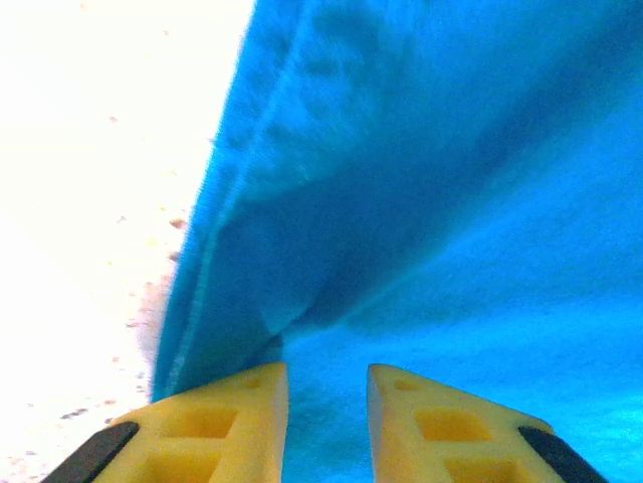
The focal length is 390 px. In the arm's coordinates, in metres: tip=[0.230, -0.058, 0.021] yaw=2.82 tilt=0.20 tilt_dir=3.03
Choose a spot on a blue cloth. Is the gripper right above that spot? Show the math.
Blue cloth: pixel (420, 200)
Where the gripper would land: (317, 350)
Offset right in the image ≈ 0.024 m
Offset up in the image ≈ 0.041 m
Image right, in the arm's axes = (cos(yaw), sin(yaw)) = (cos(2.82), sin(2.82)) = (-0.949, 0.316)
Image up, in the arm's axes = (-sin(yaw), cos(yaw)) = (-0.316, -0.949)
Move = offset right × image right + offset up × image up = 0.024 × (-0.949, 0.316) + 0.041 × (-0.316, -0.949) = (-0.036, -0.031) m
New position = tip + move = (0.230, -0.058) + (-0.036, -0.031) = (0.194, -0.089) m
Distance to move = √((-0.036)² + (-0.031)²) = 0.048 m
Lined up (within 0.02 m)? 0.048 ≥ 0.02, so no
